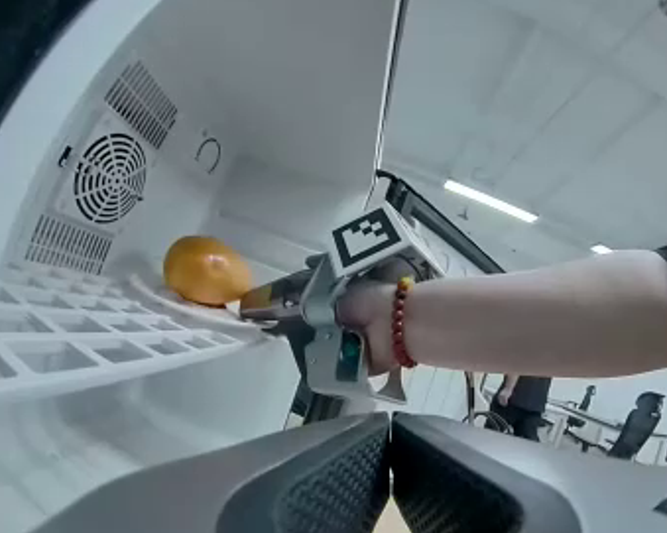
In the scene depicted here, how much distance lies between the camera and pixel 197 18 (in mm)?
188

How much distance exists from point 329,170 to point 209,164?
0.162 meters

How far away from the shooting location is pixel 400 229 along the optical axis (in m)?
0.229

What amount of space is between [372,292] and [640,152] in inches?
161.44

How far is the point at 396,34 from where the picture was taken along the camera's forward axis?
180 mm

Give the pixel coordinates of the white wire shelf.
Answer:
(85, 339)

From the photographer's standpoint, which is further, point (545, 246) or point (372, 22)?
point (545, 246)

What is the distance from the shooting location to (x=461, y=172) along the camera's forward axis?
13.236 ft

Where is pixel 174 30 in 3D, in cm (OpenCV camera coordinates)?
(-14.0, -19.3, 20.1)

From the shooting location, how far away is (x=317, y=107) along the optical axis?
0.895 ft

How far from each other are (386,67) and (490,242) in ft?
18.676

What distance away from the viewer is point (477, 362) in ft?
0.644

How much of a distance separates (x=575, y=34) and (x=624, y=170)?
192.2 centimetres

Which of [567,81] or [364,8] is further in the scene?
[567,81]

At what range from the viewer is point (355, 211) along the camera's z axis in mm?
409

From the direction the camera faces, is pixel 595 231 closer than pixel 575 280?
No

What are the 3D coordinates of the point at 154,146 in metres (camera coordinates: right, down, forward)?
(-0.188, -0.122, 0.282)

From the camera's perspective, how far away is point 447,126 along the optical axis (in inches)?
132.92
